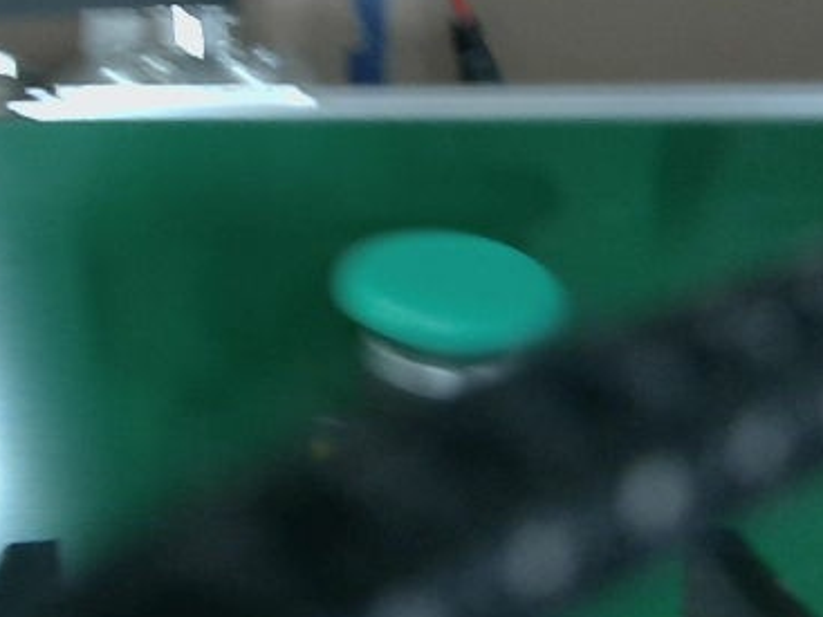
Query: How far apart are the fingertips and the green button? Use centimetres. Reply in plain English.
Result: Roughly 4.8 cm.
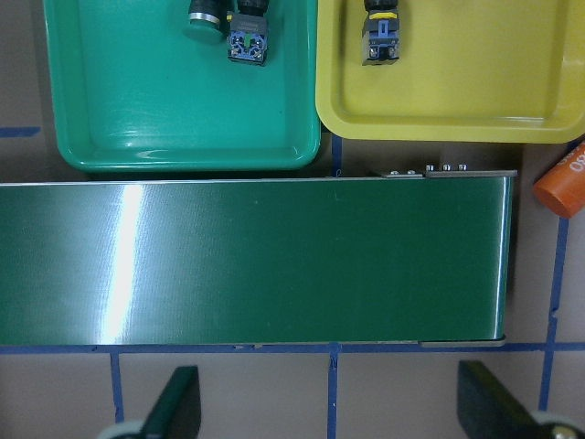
Query: How far apart are the fingertips and the orange cylinder? Use centimetres. Reply in plain English.
Result: Roughly 34.6 cm.
